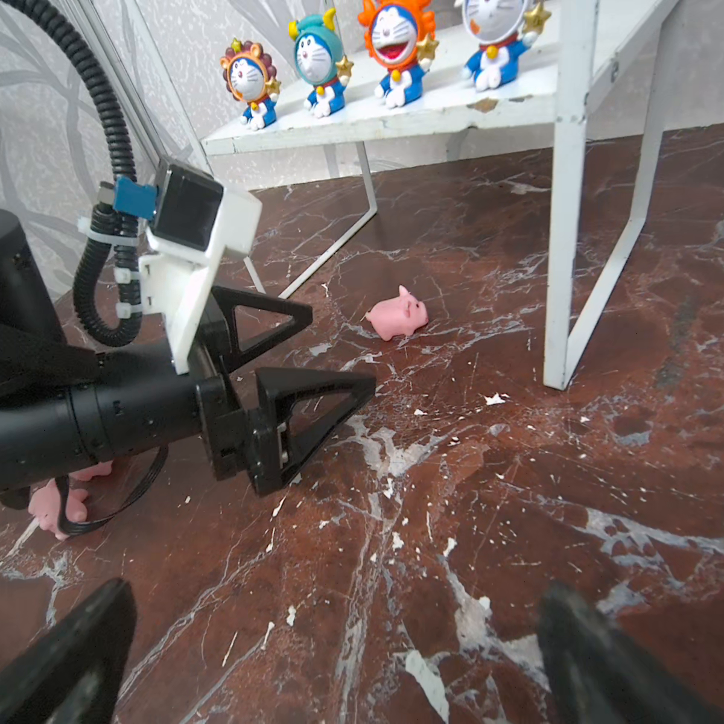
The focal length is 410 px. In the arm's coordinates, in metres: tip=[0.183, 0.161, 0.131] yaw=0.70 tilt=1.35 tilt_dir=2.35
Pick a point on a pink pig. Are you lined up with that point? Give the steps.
Pink pig: at (399, 315)
Going straight down, the gripper lands at: (422, 723)
Error right in the picture ≈ 0.028 m (measured parallel to the ground, though from here the point appears left of the landing spot)
Error up in the picture ≈ 0.239 m
Picture right, in the arm's axes = (cos(yaw), sin(yaw)) = (cos(0.70), sin(0.70)) = (0.765, 0.644)
Picture up, in the arm's axes = (-sin(yaw), cos(yaw)) = (-0.644, 0.765)
Move = error right × picture right + error up × picture up = 0.028 × (0.765, 0.644) + 0.239 × (-0.644, 0.765) = (-0.132, 0.201) m
Target = tip + move = (0.183, 0.161) + (-0.132, 0.201) = (0.051, 0.362) m
Distance to move = √((-0.132)² + 0.201²) = 0.240 m
Lined up (within 0.02 m)? 0.240 ≥ 0.02, so no
